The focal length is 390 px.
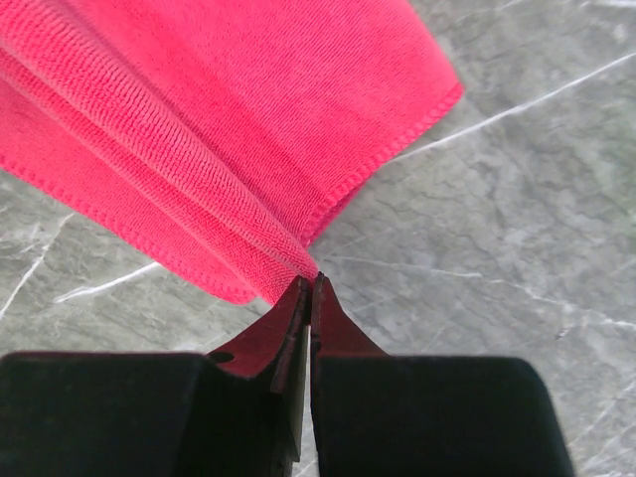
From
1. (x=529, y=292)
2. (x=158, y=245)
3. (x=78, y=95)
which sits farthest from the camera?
(x=529, y=292)

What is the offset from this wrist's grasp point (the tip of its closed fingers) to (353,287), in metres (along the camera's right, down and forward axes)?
(0.020, 0.010, 0.066)

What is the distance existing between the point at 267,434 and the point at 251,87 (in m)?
0.14

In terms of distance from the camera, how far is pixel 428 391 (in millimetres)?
32

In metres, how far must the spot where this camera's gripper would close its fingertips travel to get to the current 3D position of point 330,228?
0.05

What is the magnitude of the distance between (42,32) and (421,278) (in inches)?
7.66

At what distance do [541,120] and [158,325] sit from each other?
0.729ft

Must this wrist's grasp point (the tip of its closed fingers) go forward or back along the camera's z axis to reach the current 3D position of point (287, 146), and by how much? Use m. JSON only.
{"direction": "forward", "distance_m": 0.023}

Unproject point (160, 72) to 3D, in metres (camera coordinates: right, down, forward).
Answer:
(-0.064, -0.063, 0.149)

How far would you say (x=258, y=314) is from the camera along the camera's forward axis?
213 mm

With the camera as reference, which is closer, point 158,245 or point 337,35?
point 337,35

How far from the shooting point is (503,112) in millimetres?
188

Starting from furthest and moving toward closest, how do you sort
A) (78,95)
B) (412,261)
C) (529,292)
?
(529,292) > (412,261) > (78,95)

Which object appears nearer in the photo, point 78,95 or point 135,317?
point 78,95

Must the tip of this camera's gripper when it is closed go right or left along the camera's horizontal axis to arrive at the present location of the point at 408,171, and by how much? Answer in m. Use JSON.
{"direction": "right", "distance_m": 0.046}

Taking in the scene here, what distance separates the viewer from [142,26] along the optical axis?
5.65 inches

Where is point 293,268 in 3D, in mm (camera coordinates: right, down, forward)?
(-13, 13, 158)

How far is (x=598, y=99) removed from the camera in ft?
0.63

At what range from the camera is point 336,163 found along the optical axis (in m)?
0.18

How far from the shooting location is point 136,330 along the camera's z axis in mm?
206

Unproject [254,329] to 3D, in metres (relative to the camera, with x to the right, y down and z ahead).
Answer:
(-0.017, 0.022, 0.094)

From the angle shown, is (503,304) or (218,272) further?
(503,304)

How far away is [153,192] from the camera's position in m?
0.15

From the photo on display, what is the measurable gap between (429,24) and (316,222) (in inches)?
3.91

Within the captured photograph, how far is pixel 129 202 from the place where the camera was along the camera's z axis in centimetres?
17.3

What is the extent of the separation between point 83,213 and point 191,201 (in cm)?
5.8

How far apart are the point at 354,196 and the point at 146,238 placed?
0.10 metres
